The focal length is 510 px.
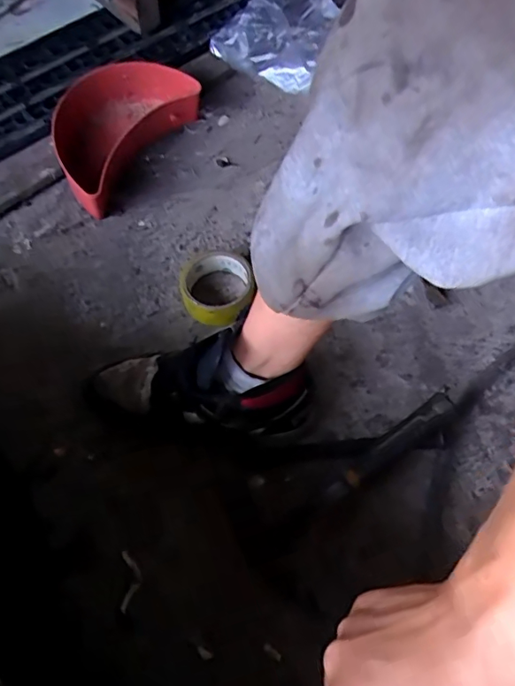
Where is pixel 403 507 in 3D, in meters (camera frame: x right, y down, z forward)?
(0.168, 0.189, 0.585)

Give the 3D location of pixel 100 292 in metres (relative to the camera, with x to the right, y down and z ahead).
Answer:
(-0.216, -0.070, 0.702)

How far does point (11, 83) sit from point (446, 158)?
754 millimetres

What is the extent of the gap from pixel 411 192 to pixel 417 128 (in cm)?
3.5

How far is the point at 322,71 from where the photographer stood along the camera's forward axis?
12.60 inches

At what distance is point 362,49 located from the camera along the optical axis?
0.955 feet

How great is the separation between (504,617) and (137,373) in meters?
0.45

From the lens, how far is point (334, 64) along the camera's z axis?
0.31 meters

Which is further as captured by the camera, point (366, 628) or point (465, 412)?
point (465, 412)

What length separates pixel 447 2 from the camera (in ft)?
0.83

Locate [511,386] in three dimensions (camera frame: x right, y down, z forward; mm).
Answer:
(324, 56, 650)

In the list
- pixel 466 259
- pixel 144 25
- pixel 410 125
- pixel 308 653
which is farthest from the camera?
pixel 144 25

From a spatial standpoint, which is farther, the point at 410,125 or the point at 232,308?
the point at 232,308

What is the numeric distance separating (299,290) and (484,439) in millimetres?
370

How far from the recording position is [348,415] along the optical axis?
63.0 cm

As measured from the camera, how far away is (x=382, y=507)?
58.2 centimetres

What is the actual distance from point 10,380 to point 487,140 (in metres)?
0.59

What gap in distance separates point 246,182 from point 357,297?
459 mm

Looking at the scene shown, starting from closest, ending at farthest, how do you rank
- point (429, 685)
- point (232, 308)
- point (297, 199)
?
point (429, 685)
point (297, 199)
point (232, 308)

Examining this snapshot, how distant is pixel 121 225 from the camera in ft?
2.46

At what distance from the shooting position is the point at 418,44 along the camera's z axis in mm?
269

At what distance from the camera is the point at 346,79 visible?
0.31 meters

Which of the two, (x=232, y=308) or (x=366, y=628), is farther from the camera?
(x=232, y=308)
